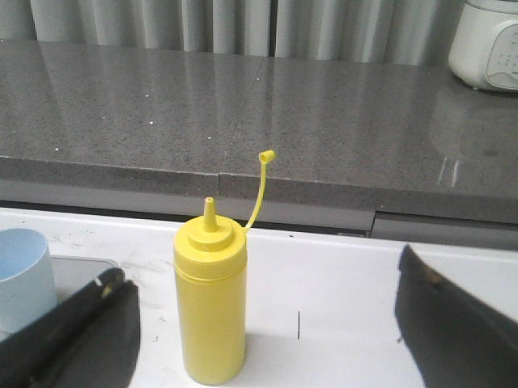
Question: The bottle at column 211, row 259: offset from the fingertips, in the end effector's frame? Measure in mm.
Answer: left: 39 mm; down: 92 mm; forward: 172 mm

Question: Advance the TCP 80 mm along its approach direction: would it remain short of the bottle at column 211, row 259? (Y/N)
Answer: Y

